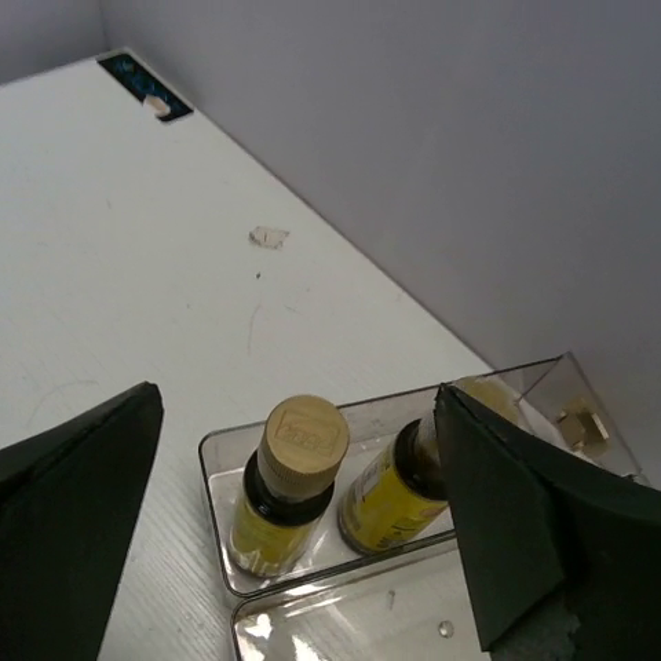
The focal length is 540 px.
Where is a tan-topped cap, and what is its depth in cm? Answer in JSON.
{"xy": [306, 439], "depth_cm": 17.3}
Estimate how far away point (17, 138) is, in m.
0.43
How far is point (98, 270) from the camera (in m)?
0.38
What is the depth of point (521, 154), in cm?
29.4
